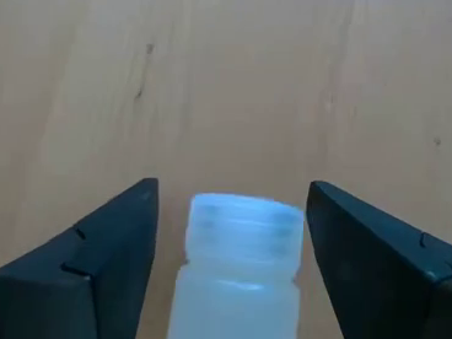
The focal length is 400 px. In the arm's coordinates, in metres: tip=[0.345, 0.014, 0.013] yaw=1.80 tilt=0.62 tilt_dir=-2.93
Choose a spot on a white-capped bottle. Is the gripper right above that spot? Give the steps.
White-capped bottle: pixel (242, 263)
Where the gripper would land: (235, 200)
Error right in the image ≈ 0.000 m
Error up in the image ≈ -0.016 m
Image right, in the arm's axes = (cos(yaw), sin(yaw)) = (cos(1.80), sin(1.80)) = (-0.227, 0.974)
Image up, in the arm's axes = (-sin(yaw), cos(yaw)) = (-0.974, -0.227)
Move = error right · image right + error up · image up = 0.000 · (-0.227, 0.974) + (-0.016) · (-0.974, -0.227) = (0.016, 0.004) m
Goal = tip + move = (0.345, 0.014) + (0.016, 0.004) = (0.361, 0.018) m
Distance to move = √(0.016² + 0.004²) = 0.016 m
Lined up (within 0.02 m)? 0.016 < 0.02, so yes
